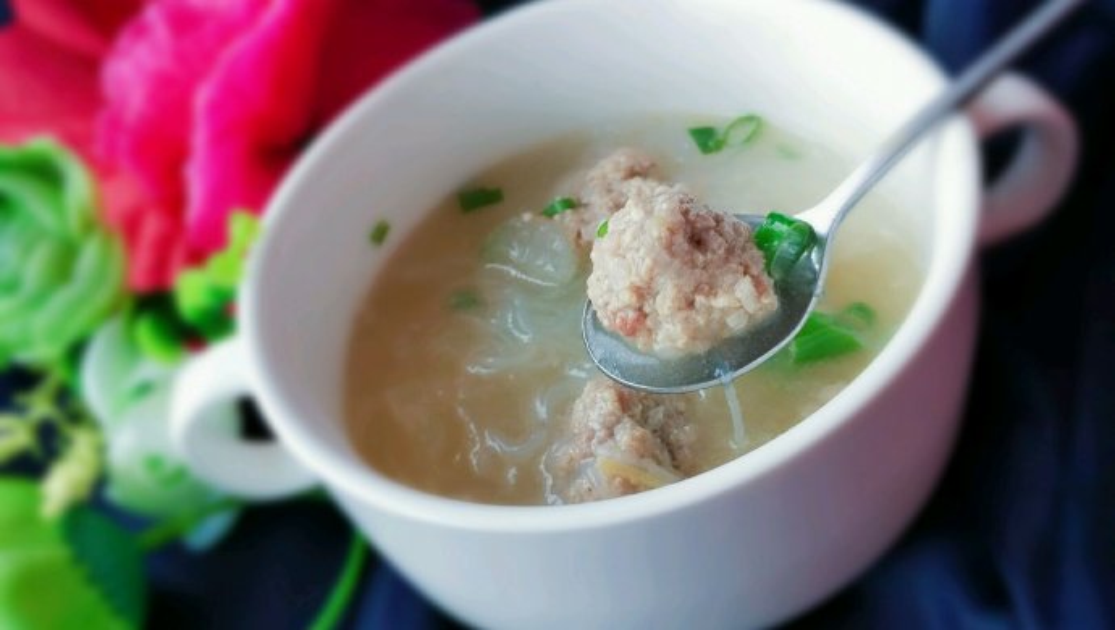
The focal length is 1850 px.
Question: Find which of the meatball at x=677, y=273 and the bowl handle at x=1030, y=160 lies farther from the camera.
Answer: bowl handle

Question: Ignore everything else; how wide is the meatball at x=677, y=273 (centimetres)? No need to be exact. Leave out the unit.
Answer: 3

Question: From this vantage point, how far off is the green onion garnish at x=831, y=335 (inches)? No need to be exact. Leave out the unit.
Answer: 13

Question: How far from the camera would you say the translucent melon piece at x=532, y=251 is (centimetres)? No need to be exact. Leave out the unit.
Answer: 36

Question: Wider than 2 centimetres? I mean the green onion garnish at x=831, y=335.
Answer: No.

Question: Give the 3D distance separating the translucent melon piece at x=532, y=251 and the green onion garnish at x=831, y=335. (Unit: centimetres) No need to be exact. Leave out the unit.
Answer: 6

